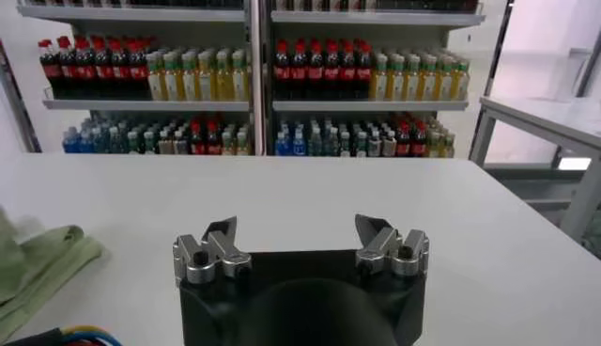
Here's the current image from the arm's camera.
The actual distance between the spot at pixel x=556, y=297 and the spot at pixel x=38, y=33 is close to 1.90 m.
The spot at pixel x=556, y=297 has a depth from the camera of 0.31 m.
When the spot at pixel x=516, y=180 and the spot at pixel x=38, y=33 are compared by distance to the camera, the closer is the spot at pixel x=38, y=33.
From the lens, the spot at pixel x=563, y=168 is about 2.23 m away.
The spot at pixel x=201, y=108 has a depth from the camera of 1.37 m.
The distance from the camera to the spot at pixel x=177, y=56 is 1.36 m.
